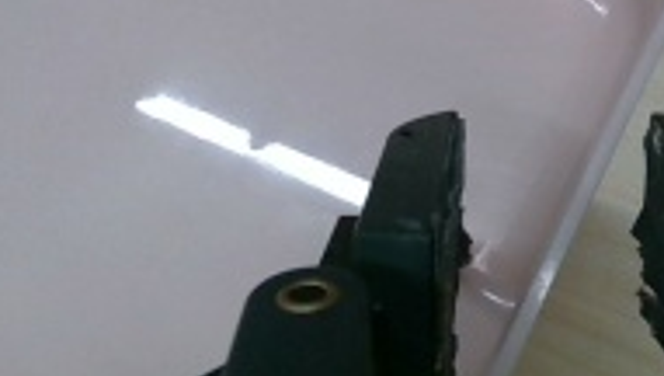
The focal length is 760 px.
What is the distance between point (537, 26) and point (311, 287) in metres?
0.147

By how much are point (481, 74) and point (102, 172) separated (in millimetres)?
110

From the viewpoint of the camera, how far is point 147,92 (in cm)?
23.1

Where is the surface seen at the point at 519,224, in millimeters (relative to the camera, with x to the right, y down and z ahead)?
(49, 10, 192)

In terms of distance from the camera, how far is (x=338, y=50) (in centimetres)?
21.6

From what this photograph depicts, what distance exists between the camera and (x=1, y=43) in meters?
0.248

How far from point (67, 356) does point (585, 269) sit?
0.137 m

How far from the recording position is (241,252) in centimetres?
21.3

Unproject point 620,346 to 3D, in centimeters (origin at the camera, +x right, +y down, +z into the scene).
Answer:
(7.5, 4.2, 19.1)

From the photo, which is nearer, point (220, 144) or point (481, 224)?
point (481, 224)

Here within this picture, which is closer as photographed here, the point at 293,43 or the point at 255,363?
the point at 255,363

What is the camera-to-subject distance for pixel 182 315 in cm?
21.2

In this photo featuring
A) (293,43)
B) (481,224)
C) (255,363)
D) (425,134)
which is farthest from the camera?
(293,43)

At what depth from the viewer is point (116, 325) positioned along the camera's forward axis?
21.5 cm

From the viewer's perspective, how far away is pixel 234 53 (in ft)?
0.738

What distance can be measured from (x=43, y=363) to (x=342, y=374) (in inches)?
6.79

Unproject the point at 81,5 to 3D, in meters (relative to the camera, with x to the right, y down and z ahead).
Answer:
(-0.073, -0.055, 0.242)

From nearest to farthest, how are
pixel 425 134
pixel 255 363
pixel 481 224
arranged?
pixel 255 363 < pixel 425 134 < pixel 481 224

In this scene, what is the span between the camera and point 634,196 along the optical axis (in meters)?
0.198

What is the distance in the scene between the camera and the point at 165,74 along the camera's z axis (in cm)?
23.0

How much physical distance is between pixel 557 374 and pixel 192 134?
120 millimetres

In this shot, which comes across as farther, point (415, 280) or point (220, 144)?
point (220, 144)
